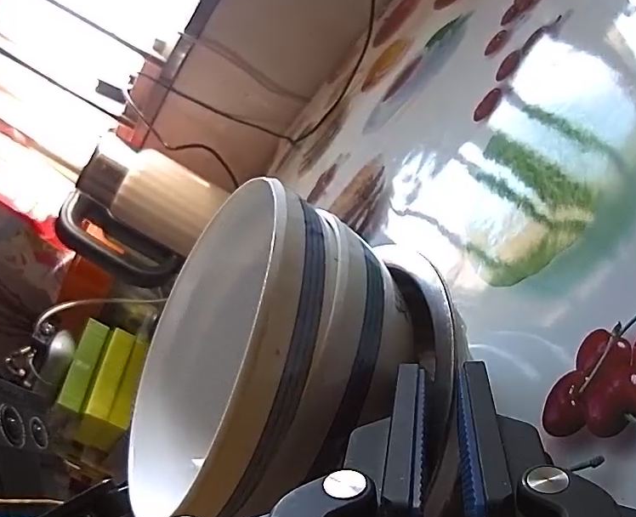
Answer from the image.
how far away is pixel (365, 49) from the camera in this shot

59.9 cm

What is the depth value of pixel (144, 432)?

17.7 cm

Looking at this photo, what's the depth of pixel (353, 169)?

39.8 cm

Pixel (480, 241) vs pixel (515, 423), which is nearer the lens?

pixel (515, 423)

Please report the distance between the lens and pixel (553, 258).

15.8 cm

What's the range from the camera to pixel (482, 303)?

18.3 cm

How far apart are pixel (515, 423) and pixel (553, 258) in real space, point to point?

8.5 cm

